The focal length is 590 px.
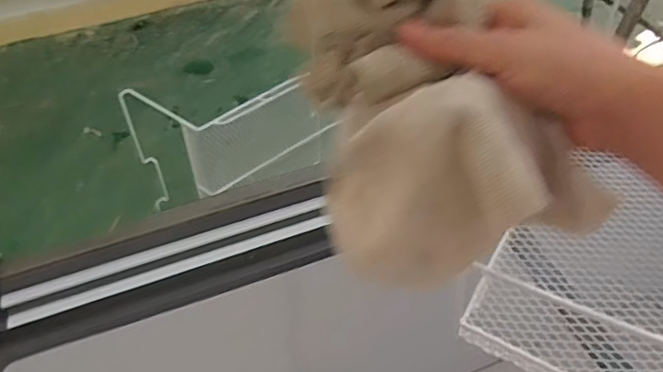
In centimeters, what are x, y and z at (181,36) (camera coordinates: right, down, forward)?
(-69.8, -69.8, 271.1)

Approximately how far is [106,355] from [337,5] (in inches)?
35.68

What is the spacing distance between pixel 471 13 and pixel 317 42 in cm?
8.7

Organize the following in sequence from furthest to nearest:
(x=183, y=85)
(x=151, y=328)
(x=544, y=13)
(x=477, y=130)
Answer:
(x=183, y=85) > (x=151, y=328) > (x=544, y=13) > (x=477, y=130)

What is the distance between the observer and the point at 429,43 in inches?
12.12

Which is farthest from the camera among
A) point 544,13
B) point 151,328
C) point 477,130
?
point 151,328

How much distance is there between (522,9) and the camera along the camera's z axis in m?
0.31

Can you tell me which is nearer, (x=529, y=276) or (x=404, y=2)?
(x=404, y=2)

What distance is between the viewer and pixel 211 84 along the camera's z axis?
2.49m

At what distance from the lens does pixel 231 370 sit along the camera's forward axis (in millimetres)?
1077

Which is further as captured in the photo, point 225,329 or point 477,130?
point 225,329

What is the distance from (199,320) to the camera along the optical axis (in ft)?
3.54

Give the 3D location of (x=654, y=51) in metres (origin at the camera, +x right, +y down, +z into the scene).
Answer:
(1.375, -0.574, 2.463)

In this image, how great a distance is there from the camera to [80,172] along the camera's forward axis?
2138 mm

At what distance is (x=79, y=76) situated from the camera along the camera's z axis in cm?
253.5

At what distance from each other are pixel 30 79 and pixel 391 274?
8.673 ft

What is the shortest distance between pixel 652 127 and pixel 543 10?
0.08 m

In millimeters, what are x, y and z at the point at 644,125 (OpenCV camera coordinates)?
(147, -28, 273)

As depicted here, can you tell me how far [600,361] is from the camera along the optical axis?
592mm

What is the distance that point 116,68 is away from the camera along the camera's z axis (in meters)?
2.58

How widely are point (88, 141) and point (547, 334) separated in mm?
2029

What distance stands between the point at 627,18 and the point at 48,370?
140.3 cm

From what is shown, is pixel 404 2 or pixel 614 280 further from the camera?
pixel 614 280
